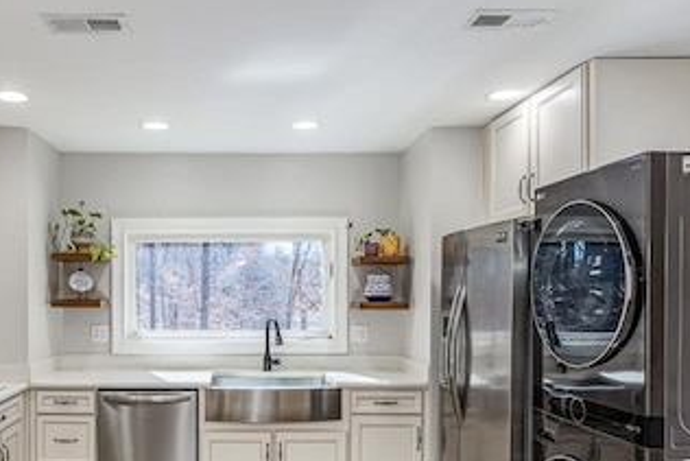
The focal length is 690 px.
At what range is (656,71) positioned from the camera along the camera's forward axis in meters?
3.24

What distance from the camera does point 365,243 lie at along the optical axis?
4.67 m

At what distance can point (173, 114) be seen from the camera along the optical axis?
146 inches

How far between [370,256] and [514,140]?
1.15m

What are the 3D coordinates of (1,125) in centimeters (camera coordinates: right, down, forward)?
(-199, -61, 383)

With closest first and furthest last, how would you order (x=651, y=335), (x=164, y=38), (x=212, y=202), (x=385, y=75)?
(x=651, y=335) < (x=164, y=38) < (x=385, y=75) < (x=212, y=202)

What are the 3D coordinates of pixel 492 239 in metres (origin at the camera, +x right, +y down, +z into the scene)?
(0.64, 0.05, 3.32)

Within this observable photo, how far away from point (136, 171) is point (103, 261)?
2.19 ft

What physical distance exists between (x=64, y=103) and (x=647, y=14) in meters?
2.53

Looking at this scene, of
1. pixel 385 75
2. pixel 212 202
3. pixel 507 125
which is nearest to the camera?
pixel 385 75

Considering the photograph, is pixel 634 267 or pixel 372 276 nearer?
pixel 634 267

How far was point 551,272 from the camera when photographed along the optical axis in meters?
2.77

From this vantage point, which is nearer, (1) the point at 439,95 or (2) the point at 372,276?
(1) the point at 439,95

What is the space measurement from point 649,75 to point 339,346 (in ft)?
8.03

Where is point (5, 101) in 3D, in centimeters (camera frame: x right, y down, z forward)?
(-170, -65, 335)

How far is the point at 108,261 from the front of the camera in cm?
450

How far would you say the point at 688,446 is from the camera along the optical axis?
7.24 feet

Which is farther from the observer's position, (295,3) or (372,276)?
(372,276)

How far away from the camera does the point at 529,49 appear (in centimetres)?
305

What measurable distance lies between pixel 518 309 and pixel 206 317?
2373mm

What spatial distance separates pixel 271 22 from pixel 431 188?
198 centimetres

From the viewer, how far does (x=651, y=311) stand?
2237 millimetres

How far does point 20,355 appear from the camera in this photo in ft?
12.3
